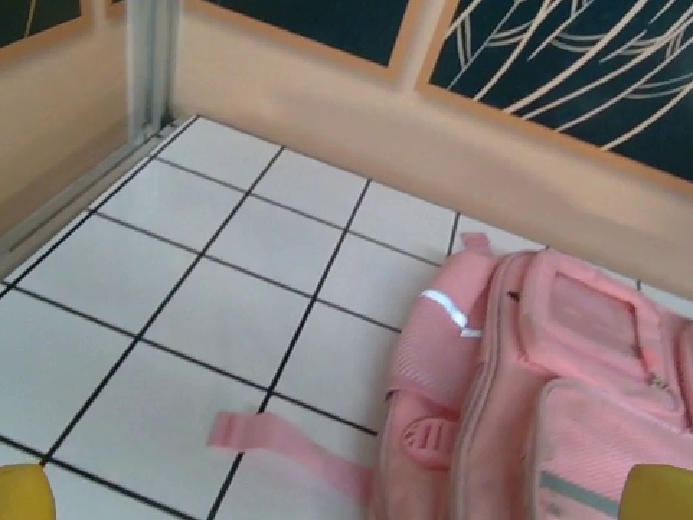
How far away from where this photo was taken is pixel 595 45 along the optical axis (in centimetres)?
49.7

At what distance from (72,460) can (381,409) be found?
7.84 inches

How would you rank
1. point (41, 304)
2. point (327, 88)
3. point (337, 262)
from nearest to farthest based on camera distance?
1. point (41, 304)
2. point (337, 262)
3. point (327, 88)

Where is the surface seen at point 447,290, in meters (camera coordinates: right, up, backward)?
(0.078, -0.024, -0.443)

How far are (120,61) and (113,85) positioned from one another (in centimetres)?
2.5

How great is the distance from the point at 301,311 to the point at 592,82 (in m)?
0.326

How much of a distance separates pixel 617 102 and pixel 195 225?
0.388 meters

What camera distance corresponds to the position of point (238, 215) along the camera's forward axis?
514 millimetres

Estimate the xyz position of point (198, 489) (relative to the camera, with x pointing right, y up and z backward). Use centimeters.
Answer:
(-8.6, -13.3, -32.1)

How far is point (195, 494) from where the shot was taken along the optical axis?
1.045 feet

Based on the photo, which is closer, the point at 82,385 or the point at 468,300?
the point at 82,385

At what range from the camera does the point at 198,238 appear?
1.573ft

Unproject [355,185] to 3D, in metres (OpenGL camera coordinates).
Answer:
(0.009, 0.077, -0.598)

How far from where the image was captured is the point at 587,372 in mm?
352

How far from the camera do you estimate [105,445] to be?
326 millimetres

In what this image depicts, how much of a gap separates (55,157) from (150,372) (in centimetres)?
25.9

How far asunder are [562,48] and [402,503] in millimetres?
406

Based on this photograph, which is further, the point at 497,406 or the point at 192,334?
the point at 192,334

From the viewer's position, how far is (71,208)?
1.539ft

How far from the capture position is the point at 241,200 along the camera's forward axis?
20.92 inches

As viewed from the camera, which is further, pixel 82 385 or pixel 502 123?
pixel 502 123

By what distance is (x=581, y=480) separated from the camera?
26.6cm

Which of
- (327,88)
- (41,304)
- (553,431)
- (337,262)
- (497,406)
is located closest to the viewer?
(553,431)
